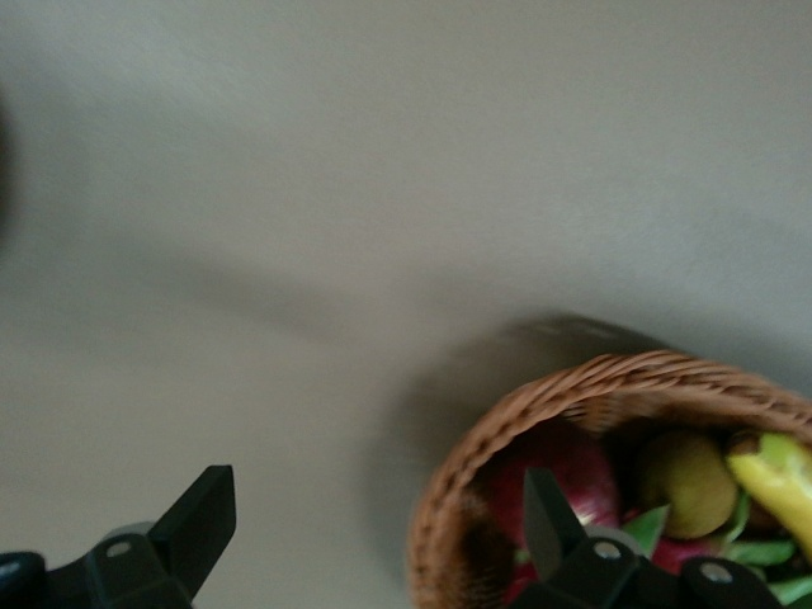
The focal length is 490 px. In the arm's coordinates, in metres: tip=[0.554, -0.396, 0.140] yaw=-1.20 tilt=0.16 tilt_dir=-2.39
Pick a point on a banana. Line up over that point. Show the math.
Banana: pixel (770, 463)
Where the gripper would land: (379, 357)
Error right in the picture ≈ 0.208 m
Error up in the picture ≈ -0.047 m
Picture right, in the arm's axes = (cos(yaw), sin(yaw)) = (cos(-1.20), sin(-1.20)) = (0.362, -0.932)
Picture up, in the arm's axes = (-sin(yaw), cos(yaw)) = (0.932, 0.362)
Move = error right × picture right + error up × picture up = 0.208 × (0.362, -0.932) + (-0.047) × (0.932, 0.362) = (0.031, -0.211) m
Goal = tip + move = (0.554, -0.396) + (0.031, -0.211) = (0.585, -0.607) m
Length of the move = √(0.031² + (-0.211)²) = 0.213 m
Lined up to begin with (within 0.02 m)? 0.213 ≥ 0.02, so no
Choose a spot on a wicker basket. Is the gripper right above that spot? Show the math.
Wicker basket: pixel (475, 557)
Where the gripper would land: (379, 357)
Error right in the picture ≈ 0.055 m
Error up in the picture ≈ -0.126 m
Picture right, in the arm's axes = (cos(yaw), sin(yaw)) = (cos(-1.20), sin(-1.20)) = (0.362, -0.932)
Picture up, in the arm's axes = (-sin(yaw), cos(yaw)) = (0.932, 0.362)
Move = error right × picture right + error up × picture up = 0.055 × (0.362, -0.932) + (-0.126) × (0.932, 0.362) = (-0.098, -0.097) m
Goal = tip + move = (0.554, -0.396) + (-0.098, -0.097) = (0.456, -0.493) m
Length of the move = √((-0.098)² + (-0.097)²) = 0.138 m
Lined up (within 0.02 m)? 0.138 ≥ 0.02, so no
